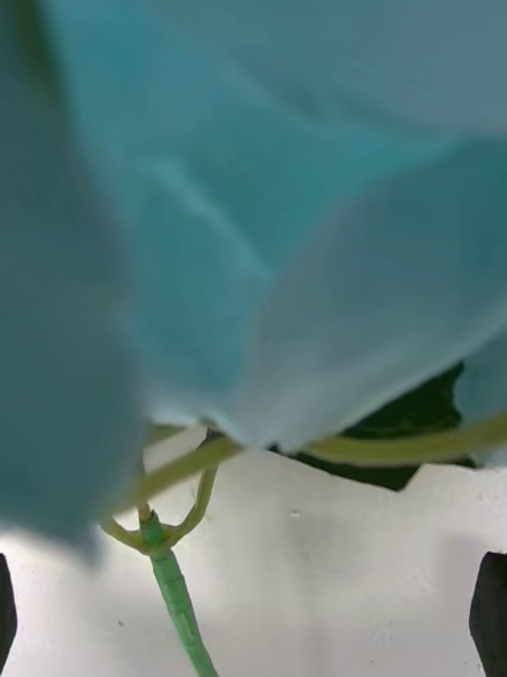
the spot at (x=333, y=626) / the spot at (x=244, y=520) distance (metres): 0.038
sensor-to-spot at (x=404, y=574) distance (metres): 0.134
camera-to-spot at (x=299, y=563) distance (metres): 0.134
